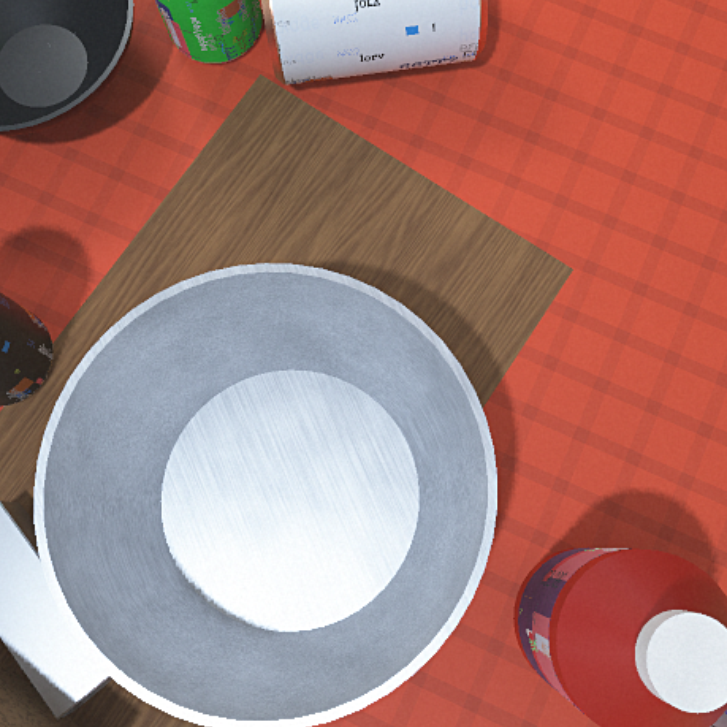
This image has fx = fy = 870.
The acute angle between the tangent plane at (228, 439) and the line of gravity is 90 degrees.
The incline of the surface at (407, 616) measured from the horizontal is 74 degrees.
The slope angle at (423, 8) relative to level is 46 degrees.
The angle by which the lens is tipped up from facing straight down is 12 degrees.
